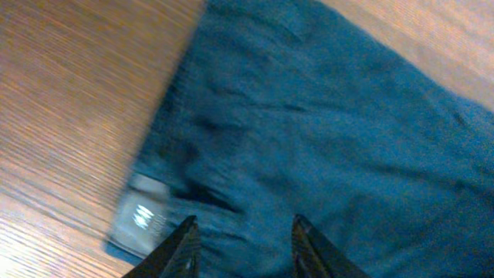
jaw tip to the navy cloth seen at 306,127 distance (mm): 126
